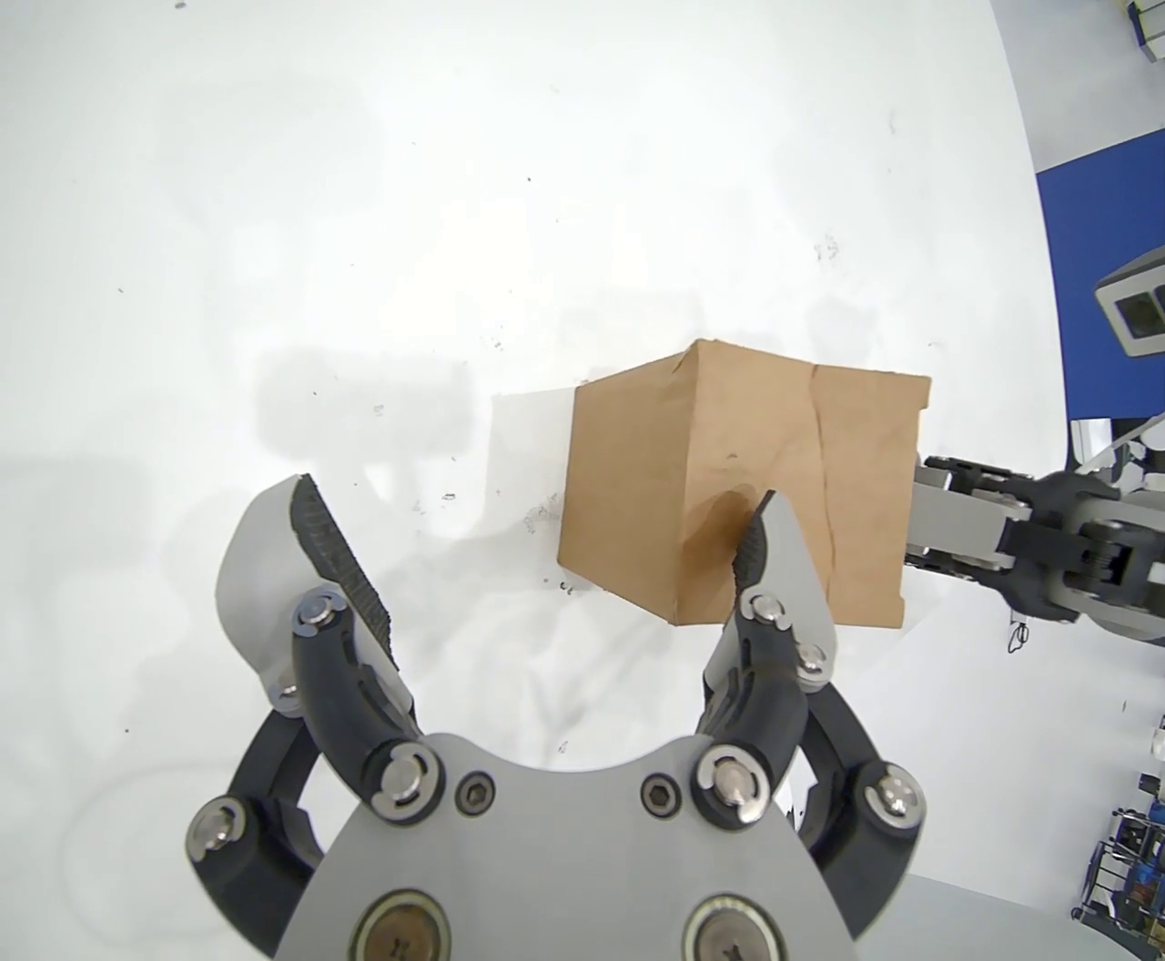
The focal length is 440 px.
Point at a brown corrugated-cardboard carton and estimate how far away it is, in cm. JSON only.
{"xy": [677, 445], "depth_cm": 11.8}
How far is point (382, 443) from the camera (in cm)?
15.7
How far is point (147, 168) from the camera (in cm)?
12.3
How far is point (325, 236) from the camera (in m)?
0.147
